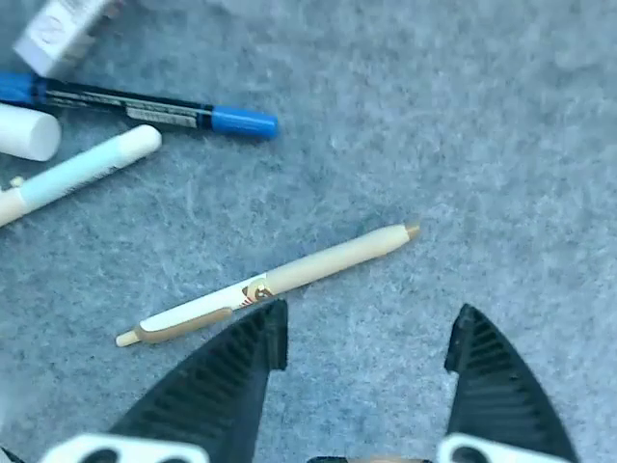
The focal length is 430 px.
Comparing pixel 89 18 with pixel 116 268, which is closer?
pixel 89 18

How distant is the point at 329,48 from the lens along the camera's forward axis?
17.5 cm

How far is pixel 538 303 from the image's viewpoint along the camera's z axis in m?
0.189

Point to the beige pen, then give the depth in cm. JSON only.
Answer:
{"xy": [281, 280], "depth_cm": 18.5}

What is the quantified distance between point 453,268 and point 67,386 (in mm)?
190

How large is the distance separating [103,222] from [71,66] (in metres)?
0.066

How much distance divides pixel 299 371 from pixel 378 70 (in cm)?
13.6

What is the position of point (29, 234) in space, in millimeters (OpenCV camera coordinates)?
(-130, 1, 196)

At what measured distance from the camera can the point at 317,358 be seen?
7.85 inches

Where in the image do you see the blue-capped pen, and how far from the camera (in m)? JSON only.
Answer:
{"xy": [146, 110], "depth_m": 0.175}

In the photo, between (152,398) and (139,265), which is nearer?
(152,398)

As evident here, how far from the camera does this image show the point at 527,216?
0.182m

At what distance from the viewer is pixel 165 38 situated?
179 millimetres

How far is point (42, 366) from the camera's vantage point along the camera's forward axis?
0.686 feet

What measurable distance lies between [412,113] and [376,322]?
91 millimetres

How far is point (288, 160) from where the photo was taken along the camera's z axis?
0.602 feet

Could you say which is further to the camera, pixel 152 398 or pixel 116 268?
pixel 116 268

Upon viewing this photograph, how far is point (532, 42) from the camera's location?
0.170 m

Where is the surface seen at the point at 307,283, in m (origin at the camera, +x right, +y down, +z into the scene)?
(-0.006, 0.023, 0.192)
